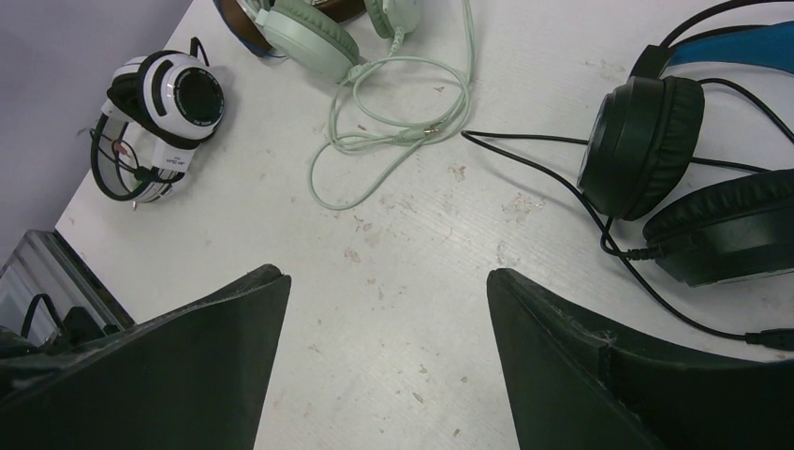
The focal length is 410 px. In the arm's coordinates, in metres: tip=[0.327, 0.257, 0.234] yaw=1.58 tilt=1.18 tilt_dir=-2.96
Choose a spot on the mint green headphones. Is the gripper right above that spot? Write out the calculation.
Mint green headphones: pixel (301, 32)
Where the gripper would land: (488, 311)
Offset right in the image ≈ -0.144 m
Offset up in the image ≈ 0.258 m
Image right, in the arm's axes = (cos(yaw), sin(yaw)) = (cos(1.58), sin(1.58)) = (-0.009, 1.000)
Image up, in the arm's axes = (-sin(yaw), cos(yaw)) = (-1.000, -0.009)
Move = offset right · image right + offset up · image up = -0.144 · (-0.009, 1.000) + 0.258 · (-1.000, -0.009) = (-0.257, -0.146) m
New position = tip + move = (0.327, 0.257) + (-0.257, -0.146) = (0.070, 0.111) m
Distance to move = √((-0.257)² + (-0.146)²) = 0.296 m
Lined up (within 0.02 m)? 0.296 ≥ 0.02, so no
